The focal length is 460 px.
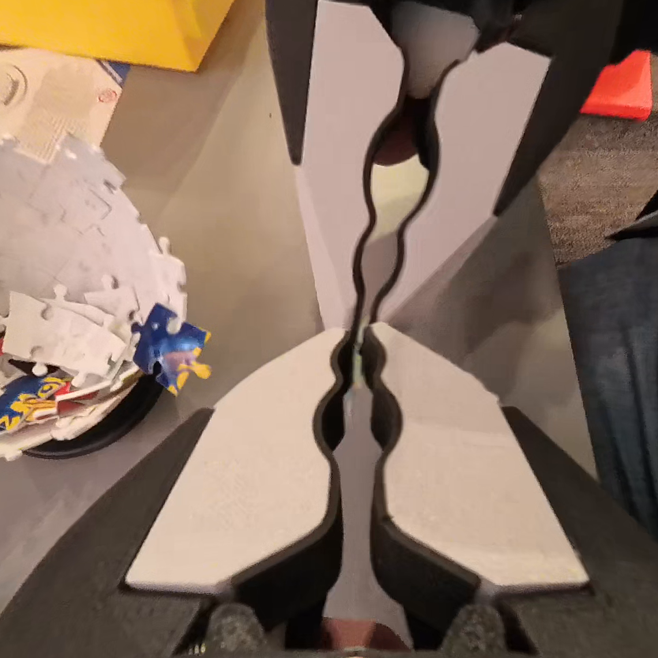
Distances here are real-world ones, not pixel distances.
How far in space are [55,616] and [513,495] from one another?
0.067 m

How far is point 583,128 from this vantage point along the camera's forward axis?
4.099ft

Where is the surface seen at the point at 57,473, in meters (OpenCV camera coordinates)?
(-0.121, 0.067, 0.215)

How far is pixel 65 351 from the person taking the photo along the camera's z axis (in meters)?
0.220

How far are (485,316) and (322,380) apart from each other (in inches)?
6.12

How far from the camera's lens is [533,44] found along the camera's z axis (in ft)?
0.408

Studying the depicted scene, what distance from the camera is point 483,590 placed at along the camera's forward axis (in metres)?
0.058

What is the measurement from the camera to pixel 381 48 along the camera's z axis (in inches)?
5.07

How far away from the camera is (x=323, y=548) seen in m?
0.067

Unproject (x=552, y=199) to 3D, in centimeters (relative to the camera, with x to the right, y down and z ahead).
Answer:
(56.2, -31.5, 114.7)

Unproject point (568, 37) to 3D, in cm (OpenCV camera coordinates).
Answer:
(6.3, -7.4, 12.3)

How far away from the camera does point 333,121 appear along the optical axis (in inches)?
5.26

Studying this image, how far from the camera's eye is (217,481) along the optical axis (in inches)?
3.06

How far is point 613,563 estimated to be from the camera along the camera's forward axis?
60 mm
